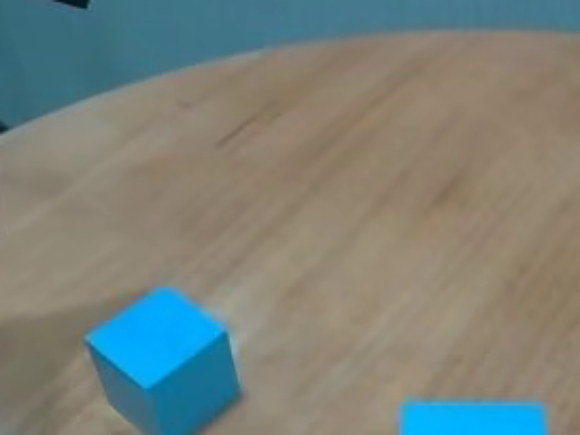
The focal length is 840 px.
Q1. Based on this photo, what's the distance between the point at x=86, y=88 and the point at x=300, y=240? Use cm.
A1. 100.7 cm

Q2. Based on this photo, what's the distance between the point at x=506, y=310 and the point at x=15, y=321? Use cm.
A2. 17.2 cm

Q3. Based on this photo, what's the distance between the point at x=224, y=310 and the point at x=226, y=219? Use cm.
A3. 5.1 cm

